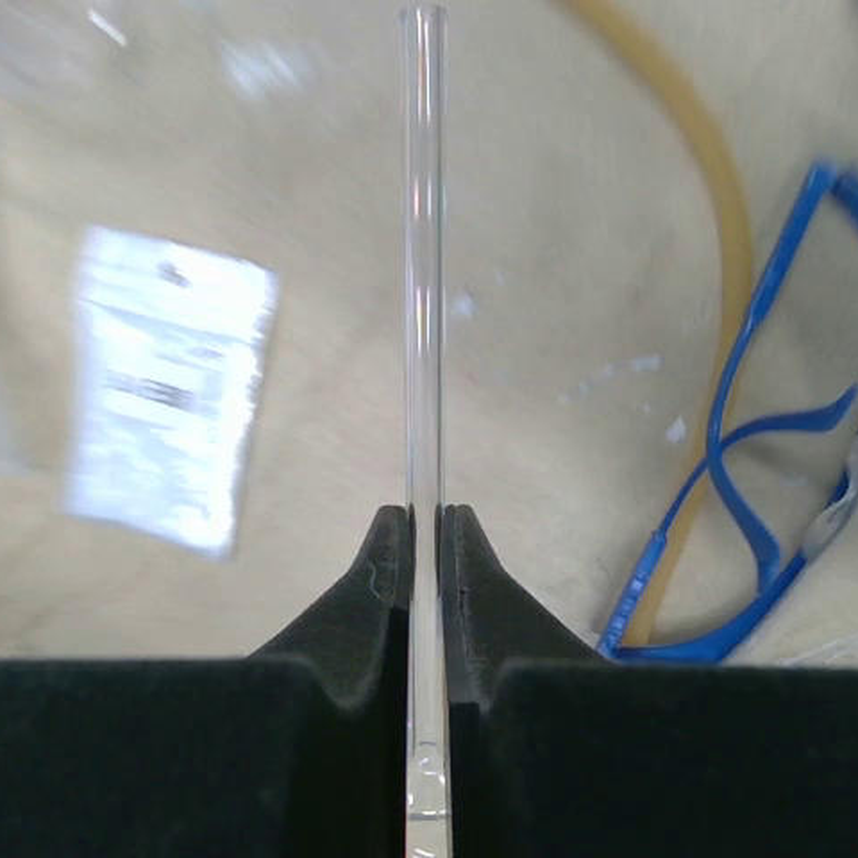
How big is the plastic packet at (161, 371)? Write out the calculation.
True size ≈ 9.3 cm
Endpoints: (135, 526), (183, 246)
Apparent size = sqrt((183 - 135)^2 + (526 - 246)^2) = 284 px
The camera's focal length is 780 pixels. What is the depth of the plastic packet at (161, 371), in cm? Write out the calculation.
Depth = focal length * true size / apparent size = 780 * 9.3 / 284 = 25.5 cm
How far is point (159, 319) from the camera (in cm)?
23.8
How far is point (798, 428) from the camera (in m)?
0.220
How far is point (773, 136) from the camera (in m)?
0.203
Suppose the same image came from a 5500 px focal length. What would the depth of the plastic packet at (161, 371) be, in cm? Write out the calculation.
Depth = focal length * true size / apparent size = 5500 * 9.3 / 284 = 180.1 cm
